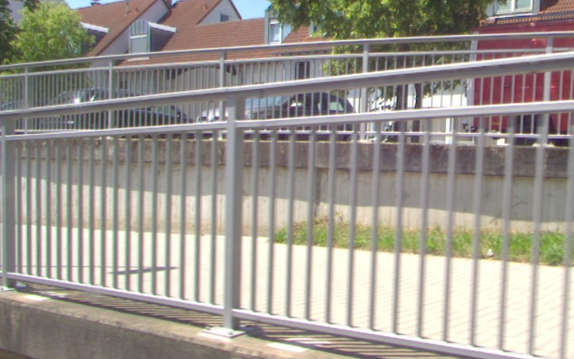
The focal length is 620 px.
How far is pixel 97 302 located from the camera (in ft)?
15.1

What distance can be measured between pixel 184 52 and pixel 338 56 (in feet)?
8.83

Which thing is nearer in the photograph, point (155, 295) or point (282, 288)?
point (155, 295)

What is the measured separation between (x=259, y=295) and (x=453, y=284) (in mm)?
1624

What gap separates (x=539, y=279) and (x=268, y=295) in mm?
2382

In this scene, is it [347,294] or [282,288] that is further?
[282,288]

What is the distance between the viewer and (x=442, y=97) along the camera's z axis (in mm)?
29149

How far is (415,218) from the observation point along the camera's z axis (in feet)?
25.6

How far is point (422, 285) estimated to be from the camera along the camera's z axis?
508 cm

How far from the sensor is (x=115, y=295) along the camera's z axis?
4222 mm

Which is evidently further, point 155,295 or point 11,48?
point 11,48

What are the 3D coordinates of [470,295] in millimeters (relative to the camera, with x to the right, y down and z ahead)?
(1400, 855, 4584)

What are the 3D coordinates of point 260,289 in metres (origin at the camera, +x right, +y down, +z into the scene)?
(-0.18, 0.82, 4.92)

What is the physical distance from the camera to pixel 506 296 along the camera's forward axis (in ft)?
14.7

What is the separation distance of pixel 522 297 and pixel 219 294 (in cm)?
226

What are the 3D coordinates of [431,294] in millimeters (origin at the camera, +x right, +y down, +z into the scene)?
(1093, 837, 4595)

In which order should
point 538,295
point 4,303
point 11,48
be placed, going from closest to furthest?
point 538,295
point 4,303
point 11,48

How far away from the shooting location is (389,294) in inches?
187

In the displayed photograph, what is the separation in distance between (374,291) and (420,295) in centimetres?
39

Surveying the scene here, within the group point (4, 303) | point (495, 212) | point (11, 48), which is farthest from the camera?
point (11, 48)

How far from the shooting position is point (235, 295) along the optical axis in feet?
15.6

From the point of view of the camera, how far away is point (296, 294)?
4749 millimetres

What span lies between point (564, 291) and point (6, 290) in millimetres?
4203
